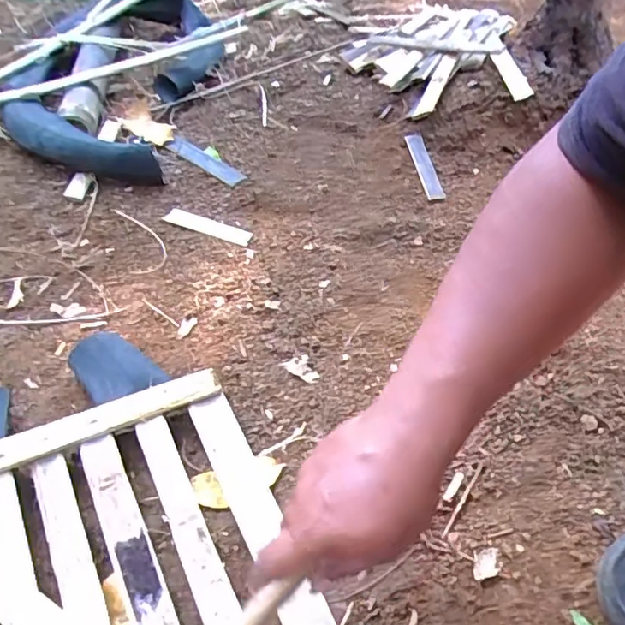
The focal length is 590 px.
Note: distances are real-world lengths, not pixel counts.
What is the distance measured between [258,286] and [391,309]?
0.155 metres

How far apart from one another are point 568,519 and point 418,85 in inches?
24.96

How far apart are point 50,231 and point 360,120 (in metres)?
0.465

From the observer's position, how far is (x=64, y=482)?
1.629 feet

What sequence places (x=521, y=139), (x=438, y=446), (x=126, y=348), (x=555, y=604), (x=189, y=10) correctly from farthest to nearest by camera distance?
(x=189, y=10), (x=521, y=139), (x=126, y=348), (x=555, y=604), (x=438, y=446)

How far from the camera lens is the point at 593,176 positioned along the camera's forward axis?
0.322 metres

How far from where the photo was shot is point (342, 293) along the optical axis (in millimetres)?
681

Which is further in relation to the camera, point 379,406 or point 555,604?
point 555,604

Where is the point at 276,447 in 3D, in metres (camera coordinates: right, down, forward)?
(-0.034, 0.127, 0.553)

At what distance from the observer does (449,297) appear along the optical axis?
36.8 centimetres

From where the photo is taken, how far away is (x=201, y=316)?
667mm

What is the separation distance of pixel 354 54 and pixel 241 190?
344 mm

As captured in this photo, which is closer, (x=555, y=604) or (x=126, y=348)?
(x=555, y=604)

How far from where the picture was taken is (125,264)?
2.388 feet

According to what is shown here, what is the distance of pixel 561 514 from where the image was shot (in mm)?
523

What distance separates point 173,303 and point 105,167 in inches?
10.73

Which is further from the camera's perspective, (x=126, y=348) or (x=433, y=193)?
(x=433, y=193)

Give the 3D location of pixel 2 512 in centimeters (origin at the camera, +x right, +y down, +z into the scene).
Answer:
(-25.2, 16.3, 47.9)

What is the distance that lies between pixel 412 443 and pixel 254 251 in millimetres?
430

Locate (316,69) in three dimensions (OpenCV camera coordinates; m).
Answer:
(0.006, -0.402, 0.976)

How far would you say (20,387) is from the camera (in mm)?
600

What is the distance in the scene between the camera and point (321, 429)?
574 millimetres

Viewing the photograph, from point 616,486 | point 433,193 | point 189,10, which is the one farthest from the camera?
point 189,10
